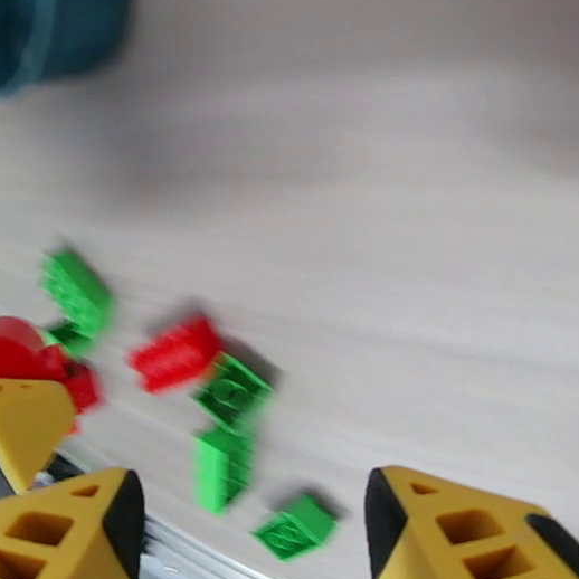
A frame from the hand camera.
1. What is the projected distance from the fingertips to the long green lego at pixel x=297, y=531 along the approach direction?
8.5 centimetres
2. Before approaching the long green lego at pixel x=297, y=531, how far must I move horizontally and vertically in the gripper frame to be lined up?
1.8 centimetres to the right, 17.0 centimetres down
